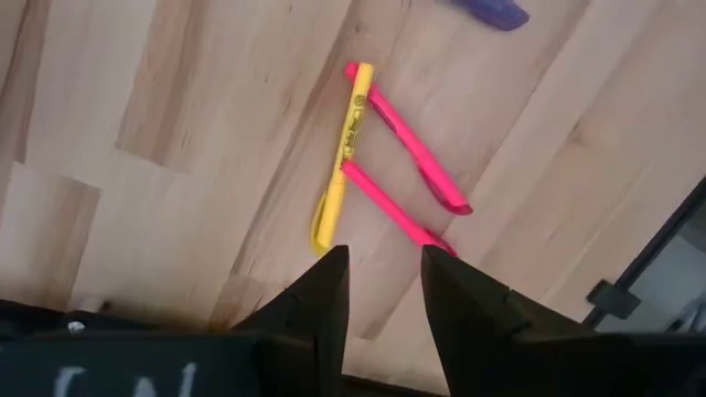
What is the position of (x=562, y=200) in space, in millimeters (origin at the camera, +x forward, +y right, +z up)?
(289, 168, 1)

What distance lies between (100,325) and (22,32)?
0.579 ft

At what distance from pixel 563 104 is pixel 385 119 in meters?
0.13

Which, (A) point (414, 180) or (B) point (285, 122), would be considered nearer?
(B) point (285, 122)

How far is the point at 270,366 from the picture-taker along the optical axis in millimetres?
37

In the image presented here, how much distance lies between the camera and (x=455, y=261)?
0.09 meters

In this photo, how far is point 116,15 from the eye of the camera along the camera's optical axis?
0.616 feet

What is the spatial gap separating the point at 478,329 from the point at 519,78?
0.22 metres

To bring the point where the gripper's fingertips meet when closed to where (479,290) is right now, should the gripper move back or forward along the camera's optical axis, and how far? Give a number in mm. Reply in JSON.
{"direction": "back", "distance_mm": 35}

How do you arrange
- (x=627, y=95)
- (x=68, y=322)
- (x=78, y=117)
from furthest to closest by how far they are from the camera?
1. (x=627, y=95)
2. (x=68, y=322)
3. (x=78, y=117)

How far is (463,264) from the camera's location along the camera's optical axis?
0.293 ft

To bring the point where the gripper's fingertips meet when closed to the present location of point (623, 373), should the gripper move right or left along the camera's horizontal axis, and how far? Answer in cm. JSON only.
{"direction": "right", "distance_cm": 1.8}

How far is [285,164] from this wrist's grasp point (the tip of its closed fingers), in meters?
0.14

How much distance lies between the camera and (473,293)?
2.86 inches

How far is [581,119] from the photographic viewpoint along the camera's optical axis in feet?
0.86

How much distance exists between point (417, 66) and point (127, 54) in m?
0.17

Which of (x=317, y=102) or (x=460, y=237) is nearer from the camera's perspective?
(x=317, y=102)

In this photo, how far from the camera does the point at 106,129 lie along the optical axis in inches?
8.20

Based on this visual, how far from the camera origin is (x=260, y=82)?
21.3cm

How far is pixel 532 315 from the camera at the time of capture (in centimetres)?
6.4

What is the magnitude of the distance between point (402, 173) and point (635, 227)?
0.23 meters

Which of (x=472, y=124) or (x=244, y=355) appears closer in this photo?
(x=244, y=355)

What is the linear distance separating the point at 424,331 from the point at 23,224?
0.30 meters

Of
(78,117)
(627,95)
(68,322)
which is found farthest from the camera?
(627,95)

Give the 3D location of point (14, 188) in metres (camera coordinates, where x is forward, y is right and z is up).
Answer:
(0.212, -0.204, 0.008)

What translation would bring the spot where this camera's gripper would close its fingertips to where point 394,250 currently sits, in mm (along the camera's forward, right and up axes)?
(170, 20, -19)

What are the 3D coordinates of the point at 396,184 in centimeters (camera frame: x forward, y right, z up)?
(25.6, 2.9, 1.2)
